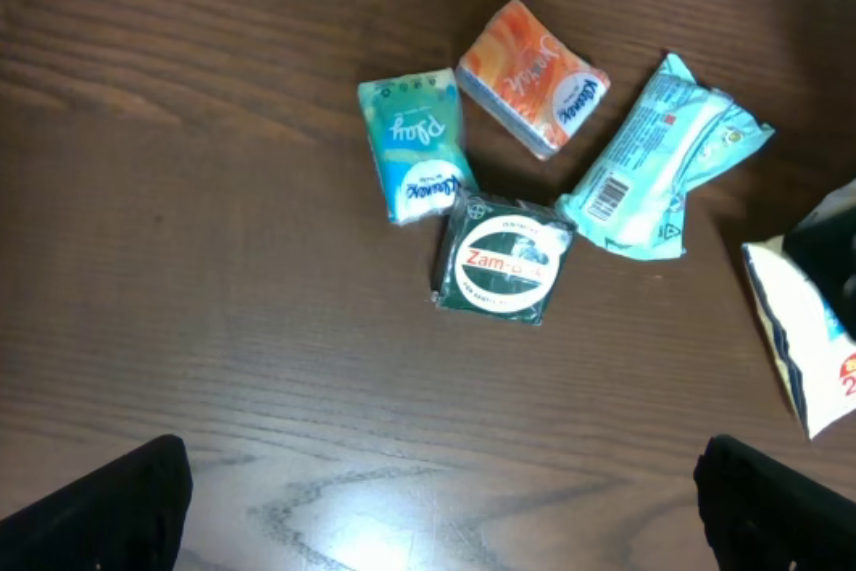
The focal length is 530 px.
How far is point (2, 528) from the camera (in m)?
0.065
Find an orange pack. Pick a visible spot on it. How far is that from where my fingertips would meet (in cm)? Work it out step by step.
Where the fingertips would meet: at (435, 467), depth ~ 9.5 cm
Orange pack: at (536, 86), depth ~ 28.3 cm
Forward = object depth - fingertip depth = 28.3 - 9.5 = 18.8 cm
Right of the fingertips ~ 5.2 cm
Down from the fingertips ~ -14.0 cm
Total distance = sqrt(forward**2 + right**2 + down**2) = sqrt(18.8**2 + 5.2**2 + (-14.0)**2) = 24.0 cm
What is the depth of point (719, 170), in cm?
29.7
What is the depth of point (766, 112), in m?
0.337
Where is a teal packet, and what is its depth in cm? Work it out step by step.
Location: (689, 134)
Edges: (604, 247), (722, 92)
Apparent size = sqrt((722 - 604)**2 + (247 - 92)**2) = 195 px
Actual size ~ 10.8 cm
Depth = focal length * actual size / apparent size = 530 * 10.8 / 195 = 29.4 cm
